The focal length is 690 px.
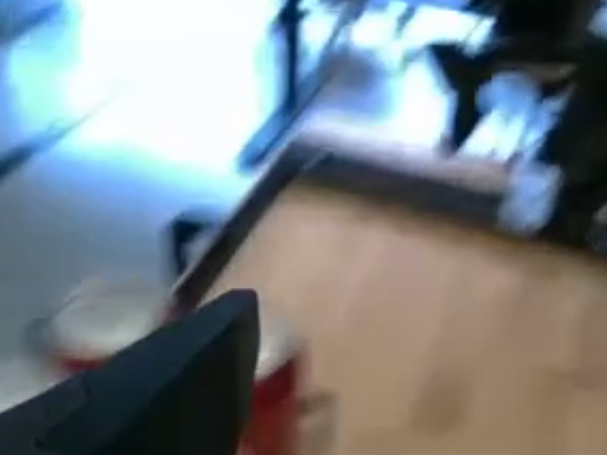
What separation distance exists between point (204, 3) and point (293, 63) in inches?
47.34

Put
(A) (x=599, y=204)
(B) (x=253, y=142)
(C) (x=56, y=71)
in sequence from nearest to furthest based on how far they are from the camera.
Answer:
(A) (x=599, y=204)
(B) (x=253, y=142)
(C) (x=56, y=71)

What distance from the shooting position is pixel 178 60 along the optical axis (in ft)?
9.791

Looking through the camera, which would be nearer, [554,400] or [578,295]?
[554,400]

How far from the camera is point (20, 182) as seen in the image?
2.284 meters

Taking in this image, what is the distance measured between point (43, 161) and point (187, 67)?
0.801m

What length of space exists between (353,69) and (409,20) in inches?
19.01

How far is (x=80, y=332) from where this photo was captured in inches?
13.58

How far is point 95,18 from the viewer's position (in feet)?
10.704

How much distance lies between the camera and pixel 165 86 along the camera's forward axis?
2798 millimetres

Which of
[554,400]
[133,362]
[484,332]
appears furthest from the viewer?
[484,332]

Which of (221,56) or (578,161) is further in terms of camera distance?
(221,56)

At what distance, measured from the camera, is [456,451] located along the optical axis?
0.602 metres

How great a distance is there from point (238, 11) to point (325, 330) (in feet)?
9.686

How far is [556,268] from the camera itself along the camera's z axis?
2.589 feet

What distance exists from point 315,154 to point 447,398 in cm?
40.5

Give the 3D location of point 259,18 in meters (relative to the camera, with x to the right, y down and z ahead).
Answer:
(-0.203, -1.019, 3.375)

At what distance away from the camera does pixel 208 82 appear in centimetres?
284.3

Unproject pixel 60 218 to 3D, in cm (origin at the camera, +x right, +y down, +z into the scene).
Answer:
(-70.8, -2.8, 216.0)

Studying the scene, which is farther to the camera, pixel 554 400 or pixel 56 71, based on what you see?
pixel 56 71

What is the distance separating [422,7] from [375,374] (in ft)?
9.474

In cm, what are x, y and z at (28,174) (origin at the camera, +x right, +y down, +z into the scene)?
(-86.2, -17.4, 232.5)

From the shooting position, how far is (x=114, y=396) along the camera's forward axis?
0.074m
